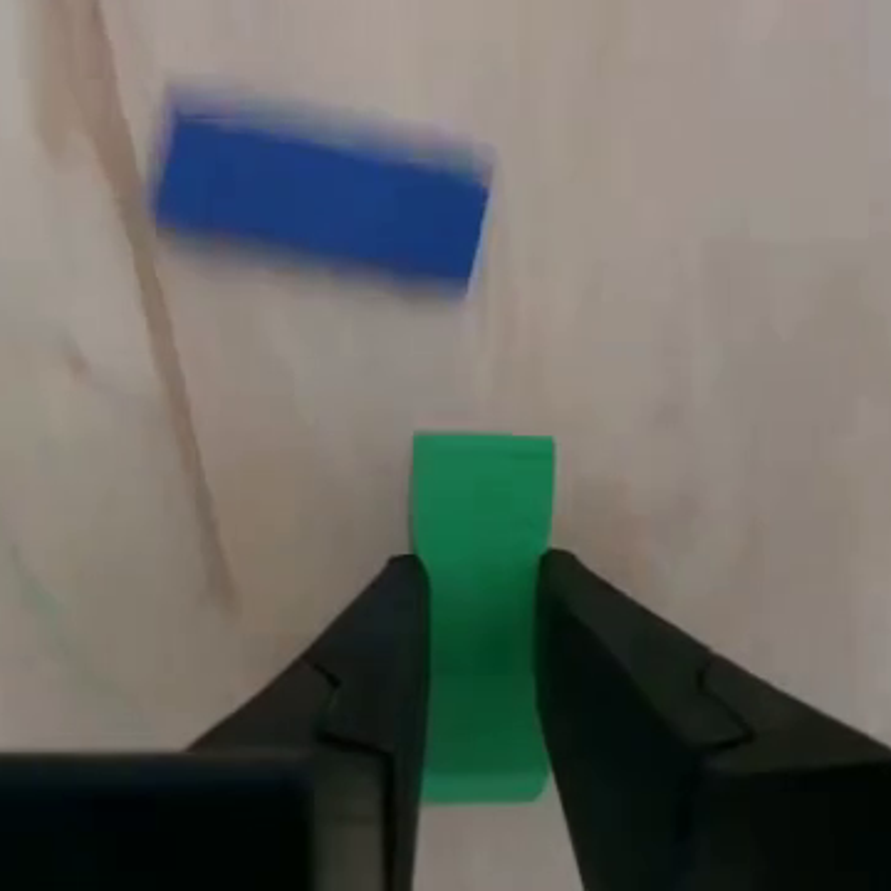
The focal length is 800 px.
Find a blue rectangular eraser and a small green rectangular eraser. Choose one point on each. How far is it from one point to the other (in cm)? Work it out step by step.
Blue rectangular eraser: pixel (320, 196), depth ≈ 12.0 cm
Small green rectangular eraser: pixel (481, 582), depth ≈ 10.1 cm
Gap in the image plane ≈ 5.9 cm
Depth gap = 12.0 − 10.1 = 1.9 cm
Total distance = √(gap in the image plane² + depth gap²) = √(5.9² + 1.9²) = 6.2 cm
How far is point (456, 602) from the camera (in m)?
0.101
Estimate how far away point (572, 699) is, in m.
0.084
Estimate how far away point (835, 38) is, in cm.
12.6
